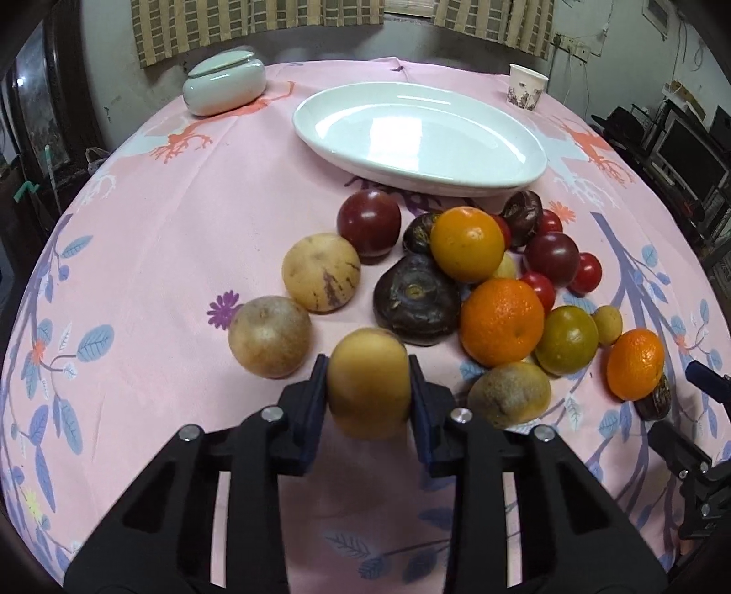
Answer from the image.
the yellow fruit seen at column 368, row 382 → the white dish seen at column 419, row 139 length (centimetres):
25.4
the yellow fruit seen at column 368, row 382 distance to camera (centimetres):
9.5
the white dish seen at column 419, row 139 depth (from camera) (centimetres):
25.8
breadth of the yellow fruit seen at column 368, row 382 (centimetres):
3.0
